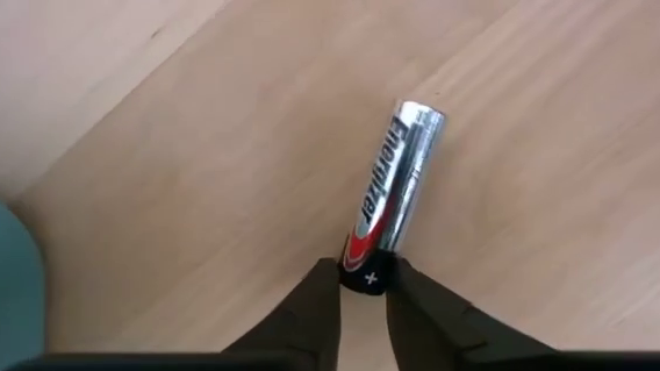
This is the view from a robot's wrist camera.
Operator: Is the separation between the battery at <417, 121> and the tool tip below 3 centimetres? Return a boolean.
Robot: false
